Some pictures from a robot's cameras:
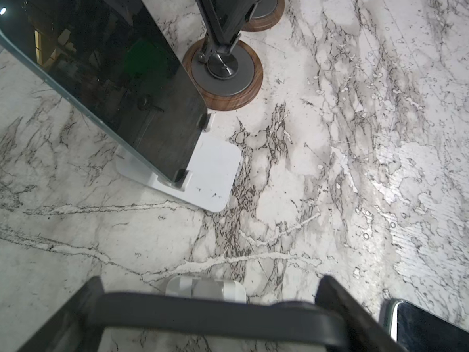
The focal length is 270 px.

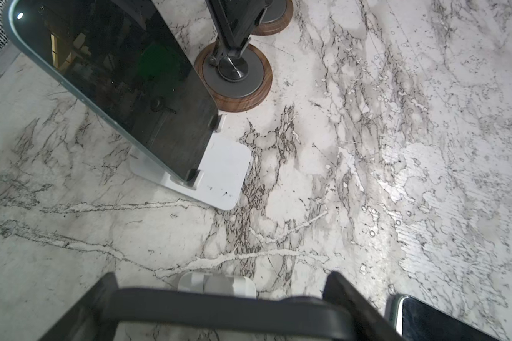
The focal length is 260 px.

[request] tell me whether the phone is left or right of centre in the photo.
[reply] left
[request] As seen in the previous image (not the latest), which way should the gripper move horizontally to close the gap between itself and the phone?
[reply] left
